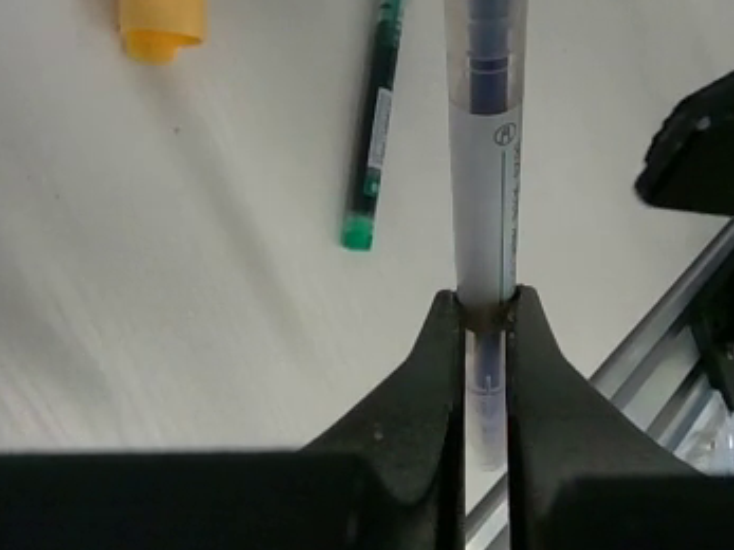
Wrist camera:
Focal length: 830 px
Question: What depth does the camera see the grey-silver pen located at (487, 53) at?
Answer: 9.9 centimeters

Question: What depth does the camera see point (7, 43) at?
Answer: 22.9 centimeters

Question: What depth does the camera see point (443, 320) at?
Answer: 12.5 centimeters

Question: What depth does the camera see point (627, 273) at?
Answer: 39.9 centimeters

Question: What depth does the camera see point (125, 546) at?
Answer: 3.6 centimeters

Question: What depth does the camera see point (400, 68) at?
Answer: 31.4 centimeters

